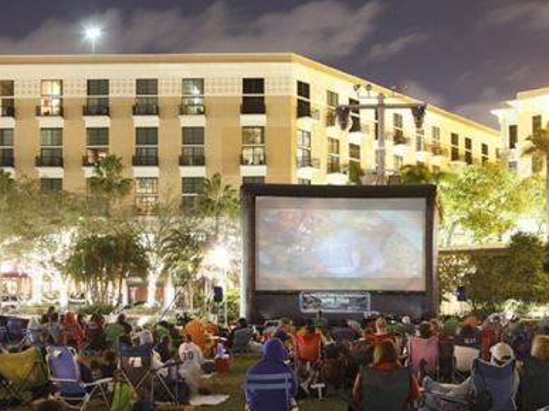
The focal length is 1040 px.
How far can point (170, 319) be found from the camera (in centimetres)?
3262

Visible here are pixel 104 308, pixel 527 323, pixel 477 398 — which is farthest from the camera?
pixel 104 308

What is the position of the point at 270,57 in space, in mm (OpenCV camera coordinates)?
(-254, -9008, 63224)

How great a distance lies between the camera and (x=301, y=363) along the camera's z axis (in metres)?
15.3

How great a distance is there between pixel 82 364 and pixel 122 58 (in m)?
51.1

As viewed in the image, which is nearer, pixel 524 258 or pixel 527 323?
pixel 527 323

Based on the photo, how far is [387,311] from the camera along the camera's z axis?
27135 mm

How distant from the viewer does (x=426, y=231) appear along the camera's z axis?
27.1m

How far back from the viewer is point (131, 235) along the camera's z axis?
123 ft

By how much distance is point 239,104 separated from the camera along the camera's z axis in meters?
63.3

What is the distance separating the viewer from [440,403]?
986 cm

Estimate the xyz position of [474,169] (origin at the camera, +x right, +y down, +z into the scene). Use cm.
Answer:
(1140, -206, 5879)

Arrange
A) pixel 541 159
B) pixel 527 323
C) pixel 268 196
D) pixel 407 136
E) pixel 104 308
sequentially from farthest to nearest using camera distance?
pixel 407 136 > pixel 541 159 > pixel 104 308 > pixel 268 196 > pixel 527 323

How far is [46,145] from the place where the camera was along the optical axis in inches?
2515

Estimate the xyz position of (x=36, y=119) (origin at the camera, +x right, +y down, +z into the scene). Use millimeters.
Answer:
(-14484, -5222, 63971)

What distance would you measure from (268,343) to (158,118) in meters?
53.6

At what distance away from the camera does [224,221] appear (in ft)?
174

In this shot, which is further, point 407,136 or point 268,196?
point 407,136

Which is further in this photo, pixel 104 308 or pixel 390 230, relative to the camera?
pixel 104 308

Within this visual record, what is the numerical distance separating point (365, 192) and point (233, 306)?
1083cm

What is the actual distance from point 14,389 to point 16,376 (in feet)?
0.90

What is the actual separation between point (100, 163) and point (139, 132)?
153 inches

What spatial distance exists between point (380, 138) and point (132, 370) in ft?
53.4
